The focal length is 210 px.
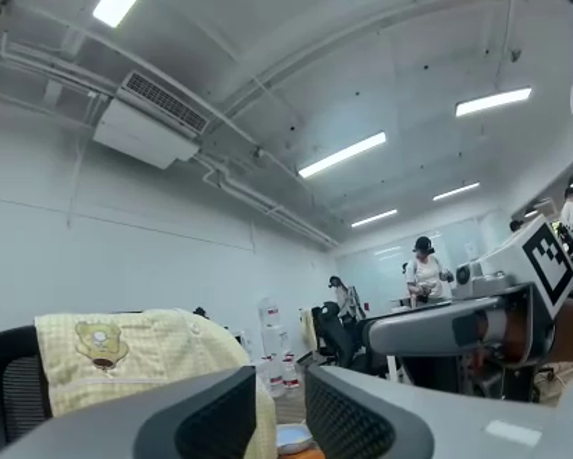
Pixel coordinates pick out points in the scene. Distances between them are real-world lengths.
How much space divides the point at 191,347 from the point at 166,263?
222.5 cm

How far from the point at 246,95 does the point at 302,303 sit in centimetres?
391.0

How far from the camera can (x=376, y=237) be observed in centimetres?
595.6

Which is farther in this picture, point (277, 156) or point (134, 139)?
point (277, 156)

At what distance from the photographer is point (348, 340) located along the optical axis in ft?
6.508

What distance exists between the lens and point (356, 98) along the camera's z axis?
2.758 m

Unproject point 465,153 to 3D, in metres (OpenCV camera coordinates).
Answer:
(4.270, -1.967, 4.168)

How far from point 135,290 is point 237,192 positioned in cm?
180.9

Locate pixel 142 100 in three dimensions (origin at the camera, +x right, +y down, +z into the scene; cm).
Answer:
(-122.1, -116.1, 150.3)

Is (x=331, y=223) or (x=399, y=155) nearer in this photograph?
(x=399, y=155)

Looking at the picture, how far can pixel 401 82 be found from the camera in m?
2.540

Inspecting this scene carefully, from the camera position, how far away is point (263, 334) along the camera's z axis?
9.420ft

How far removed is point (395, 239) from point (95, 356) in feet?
21.035

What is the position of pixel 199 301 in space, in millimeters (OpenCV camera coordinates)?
(-1028, 826, 2256)

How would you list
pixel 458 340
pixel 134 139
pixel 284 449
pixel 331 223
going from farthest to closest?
pixel 331 223 > pixel 134 139 > pixel 284 449 > pixel 458 340

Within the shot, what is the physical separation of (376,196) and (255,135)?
3.830m

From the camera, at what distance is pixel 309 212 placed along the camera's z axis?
209.93 inches

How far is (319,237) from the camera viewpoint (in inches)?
217.23

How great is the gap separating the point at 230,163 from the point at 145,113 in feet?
5.286

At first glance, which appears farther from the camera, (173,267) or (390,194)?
(390,194)

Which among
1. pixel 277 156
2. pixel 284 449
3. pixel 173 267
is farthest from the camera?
pixel 277 156

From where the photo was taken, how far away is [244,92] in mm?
2153

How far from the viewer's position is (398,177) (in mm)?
4852
